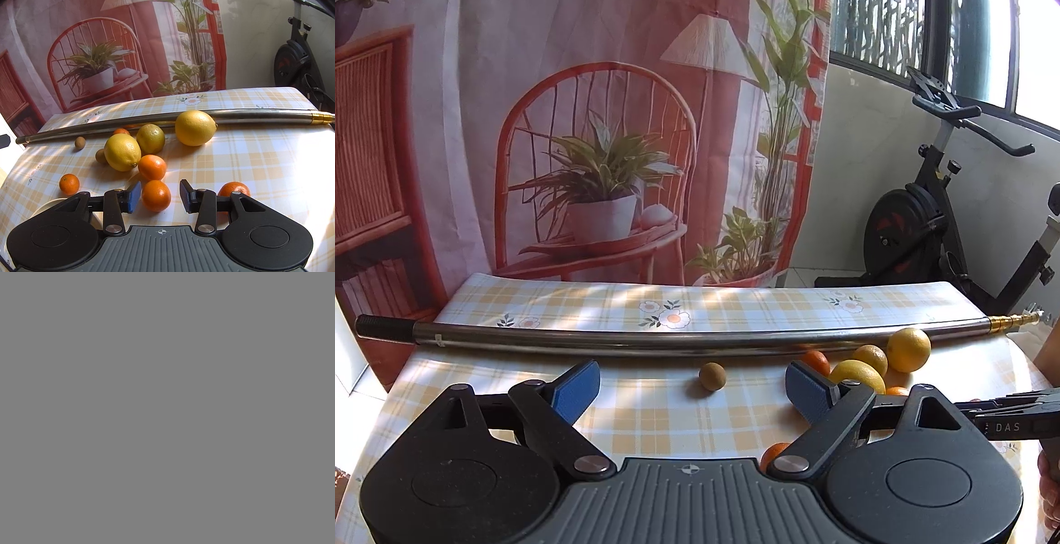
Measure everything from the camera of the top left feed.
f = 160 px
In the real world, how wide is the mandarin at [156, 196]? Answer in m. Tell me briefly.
The estimated width of the mandarin at [156, 196] is 0.035 m.
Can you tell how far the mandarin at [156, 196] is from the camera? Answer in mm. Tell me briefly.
The mandarin at [156, 196] is at a depth of 172 mm.
